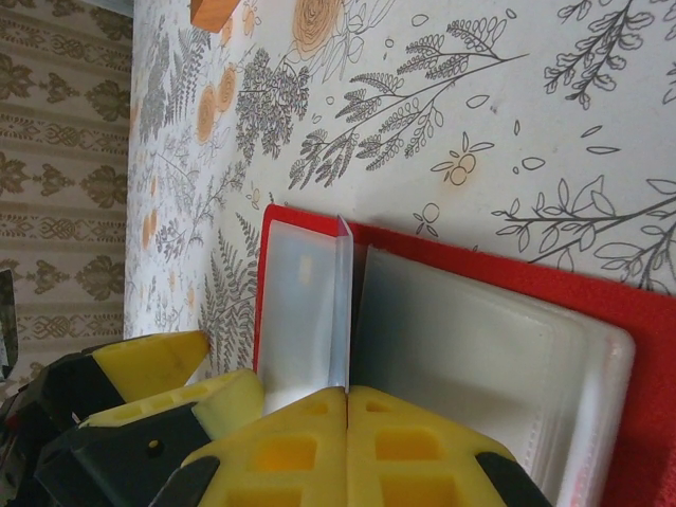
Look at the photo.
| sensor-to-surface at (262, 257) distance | 190 millimetres. |
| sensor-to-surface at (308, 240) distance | 159 millimetres. |
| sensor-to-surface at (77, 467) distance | 129 millimetres. |
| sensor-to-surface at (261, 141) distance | 209 millimetres. |
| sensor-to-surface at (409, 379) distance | 111 millimetres. |
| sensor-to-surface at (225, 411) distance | 154 millimetres. |
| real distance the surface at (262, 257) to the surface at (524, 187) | 126 millimetres. |
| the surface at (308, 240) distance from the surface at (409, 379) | 69 millimetres. |
